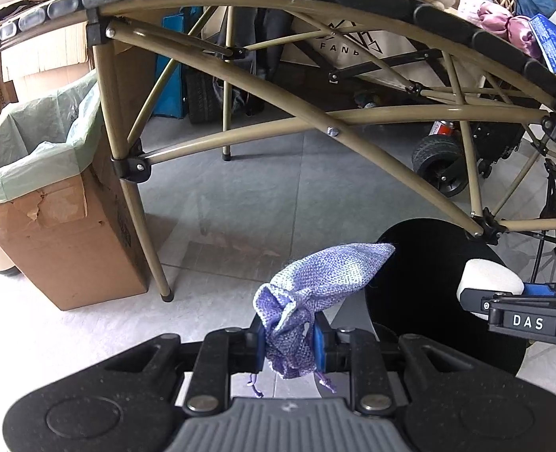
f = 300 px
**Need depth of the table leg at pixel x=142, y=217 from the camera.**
about 35.1 centimeters

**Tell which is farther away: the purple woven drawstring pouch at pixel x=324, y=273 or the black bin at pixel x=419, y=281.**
the black bin

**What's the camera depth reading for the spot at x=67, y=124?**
about 40.1 centimeters

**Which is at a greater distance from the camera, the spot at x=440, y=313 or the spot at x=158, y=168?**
the spot at x=158, y=168

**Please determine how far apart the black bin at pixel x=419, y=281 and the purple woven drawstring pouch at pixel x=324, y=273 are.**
about 28.5 centimeters

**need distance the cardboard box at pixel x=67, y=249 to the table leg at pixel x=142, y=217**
about 14.4 centimeters

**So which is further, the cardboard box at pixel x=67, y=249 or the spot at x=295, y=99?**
the cardboard box at pixel x=67, y=249

